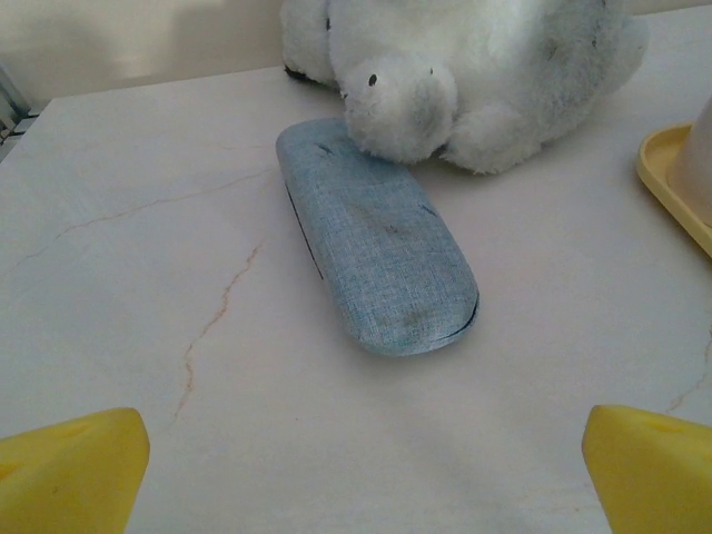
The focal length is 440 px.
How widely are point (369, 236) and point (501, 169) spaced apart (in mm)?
109

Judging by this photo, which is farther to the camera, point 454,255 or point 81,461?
point 454,255

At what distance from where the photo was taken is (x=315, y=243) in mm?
182

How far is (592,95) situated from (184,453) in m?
0.266

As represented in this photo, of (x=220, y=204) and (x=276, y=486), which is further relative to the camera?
(x=220, y=204)

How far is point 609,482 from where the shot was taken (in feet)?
0.278

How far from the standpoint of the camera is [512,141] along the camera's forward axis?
23.1cm

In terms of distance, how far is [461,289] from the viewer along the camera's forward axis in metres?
0.168

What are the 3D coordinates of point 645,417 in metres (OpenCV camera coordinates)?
(0.055, 0.029, 0.082)

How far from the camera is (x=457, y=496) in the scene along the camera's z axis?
0.467 ft

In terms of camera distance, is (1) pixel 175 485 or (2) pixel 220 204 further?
(2) pixel 220 204

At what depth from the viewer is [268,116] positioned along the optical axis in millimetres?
327

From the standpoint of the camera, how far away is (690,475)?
0.212 ft

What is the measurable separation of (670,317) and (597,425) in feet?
0.391

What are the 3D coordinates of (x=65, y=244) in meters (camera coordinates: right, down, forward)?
(-0.170, -0.013, 0.252)

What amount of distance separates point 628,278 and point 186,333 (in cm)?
19.9

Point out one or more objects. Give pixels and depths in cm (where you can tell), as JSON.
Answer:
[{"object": "grey-blue glasses case", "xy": [378, 246]}, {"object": "white plush toy", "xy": [467, 67], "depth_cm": 21.1}]

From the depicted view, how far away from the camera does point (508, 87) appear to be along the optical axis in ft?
0.708
